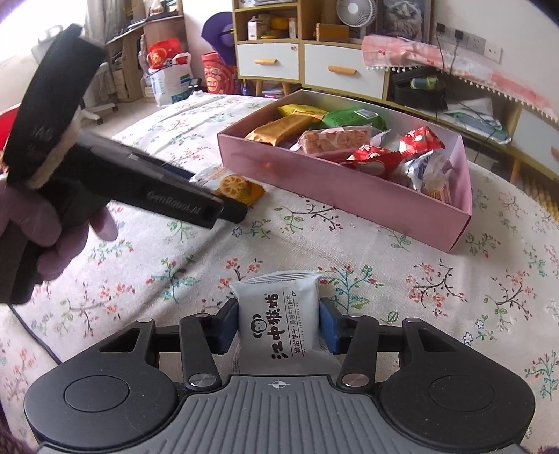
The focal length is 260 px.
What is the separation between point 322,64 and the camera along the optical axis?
91.8 centimetres

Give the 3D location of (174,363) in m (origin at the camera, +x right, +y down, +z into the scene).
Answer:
(-0.066, 0.077, 0.141)

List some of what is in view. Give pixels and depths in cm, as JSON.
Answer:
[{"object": "white biscuit packet", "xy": [280, 314], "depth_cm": 12.1}]

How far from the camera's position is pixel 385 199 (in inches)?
7.95

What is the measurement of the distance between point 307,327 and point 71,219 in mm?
141

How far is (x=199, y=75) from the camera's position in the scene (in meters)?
1.51

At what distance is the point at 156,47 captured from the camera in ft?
4.18

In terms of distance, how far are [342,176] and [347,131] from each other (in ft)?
0.20

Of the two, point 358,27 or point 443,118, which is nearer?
point 443,118

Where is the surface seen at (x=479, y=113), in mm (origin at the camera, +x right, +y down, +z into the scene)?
(757, -483, 681)

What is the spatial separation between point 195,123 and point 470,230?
0.42m

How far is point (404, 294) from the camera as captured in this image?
6.81 inches

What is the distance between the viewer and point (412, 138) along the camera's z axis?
25.3 centimetres

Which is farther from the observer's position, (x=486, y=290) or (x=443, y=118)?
(x=443, y=118)

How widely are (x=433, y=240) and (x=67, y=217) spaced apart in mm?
267

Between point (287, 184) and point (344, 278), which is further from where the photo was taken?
point (287, 184)

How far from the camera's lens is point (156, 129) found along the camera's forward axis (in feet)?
1.30

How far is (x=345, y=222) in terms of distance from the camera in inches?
8.87
